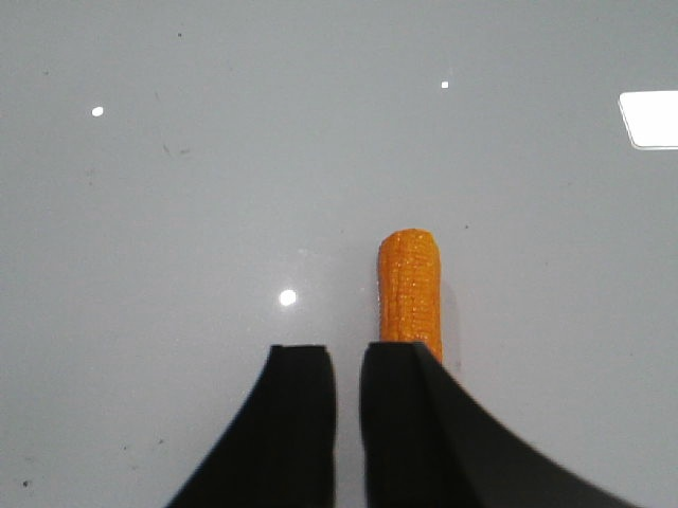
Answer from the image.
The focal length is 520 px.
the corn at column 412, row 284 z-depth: 33.6 cm
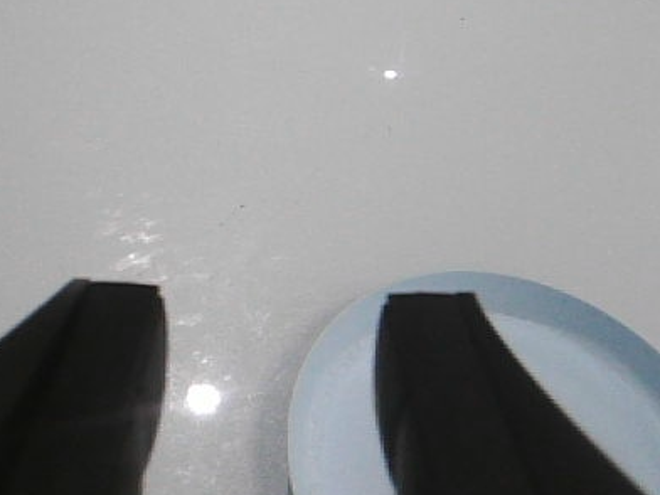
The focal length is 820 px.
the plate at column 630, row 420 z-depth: 39.5 cm
